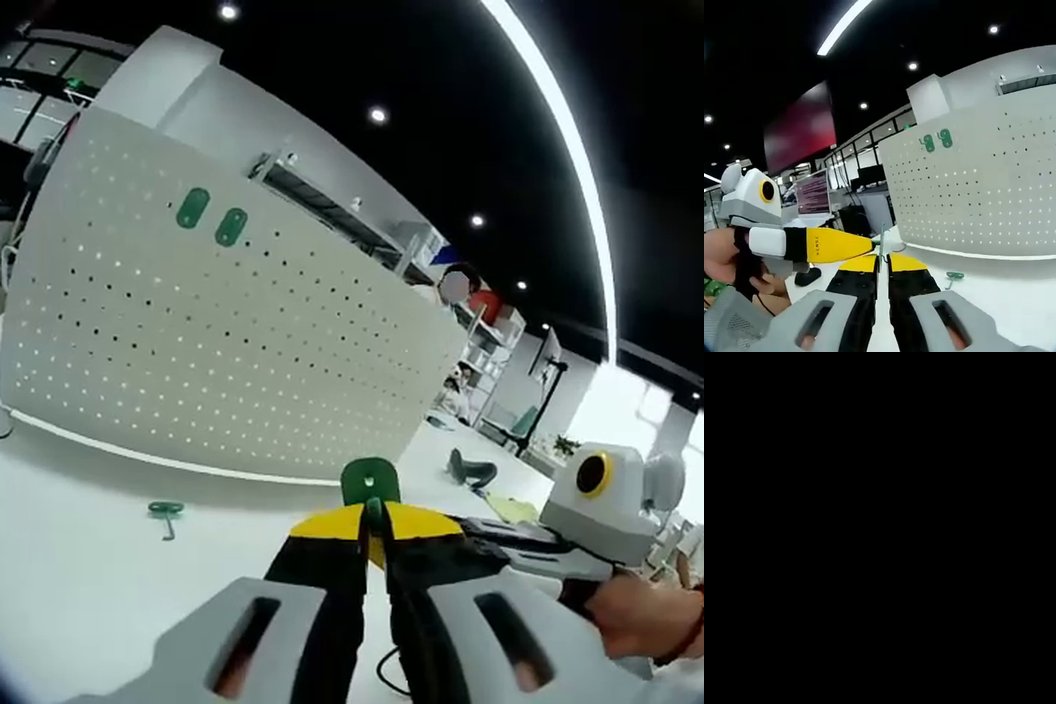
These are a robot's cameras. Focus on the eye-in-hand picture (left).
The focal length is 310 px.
How far is the surface at <405, 330> from me, looking through this camera (inches)? Round it. -> Measured from the camera, the surface at <405, 330> is 20 inches away.
How far is the spare hook seen at <166, 512> from me, looking through this camera (inches)? Round it. -> Measured from the camera, the spare hook seen at <166, 512> is 11 inches away.
How far is the white pegboard seen at <214, 352> from me, looking through this camera (inches)? Round it. -> Measured from the camera, the white pegboard seen at <214, 352> is 14 inches away.
How far is the surface at <613, 409> from me, looking through this camera (inches)? Round it. -> Measured from the camera, the surface at <613, 409> is 152 inches away.
How far is the surface at <536, 167> from me, looking through this camera (inches)? Round it. -> Measured from the camera, the surface at <536, 167> is 80 inches away.
How far is the surface at <289, 384> from me, looking through this camera (inches)? Round it. -> Measured from the camera, the surface at <289, 384> is 16 inches away.
Can you estimate how far the surface at <289, 384> is from the spare hook seen at <166, 512> (inches)? Round it. -> The spare hook seen at <166, 512> and the surface at <289, 384> sit about 9 inches from each other.
I'd like the distance from the camera to the surface at <130, 202>. I need it in inches. Round it. -> Measured from the camera, the surface at <130, 202> is 9 inches away.
